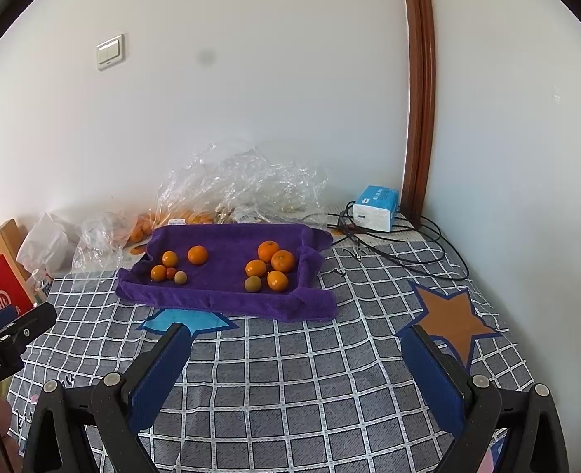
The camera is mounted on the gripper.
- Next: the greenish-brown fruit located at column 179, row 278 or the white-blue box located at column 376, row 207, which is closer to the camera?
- The greenish-brown fruit
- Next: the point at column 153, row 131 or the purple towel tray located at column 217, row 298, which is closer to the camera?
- The purple towel tray located at column 217, row 298
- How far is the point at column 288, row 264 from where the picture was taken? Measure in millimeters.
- Approximately 435 mm
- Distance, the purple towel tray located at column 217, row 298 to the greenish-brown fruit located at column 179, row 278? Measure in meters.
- Approximately 0.107 m
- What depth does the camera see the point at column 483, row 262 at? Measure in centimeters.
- Approximately 42.6 cm
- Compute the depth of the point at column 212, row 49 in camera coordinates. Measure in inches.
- Approximately 18.7 in
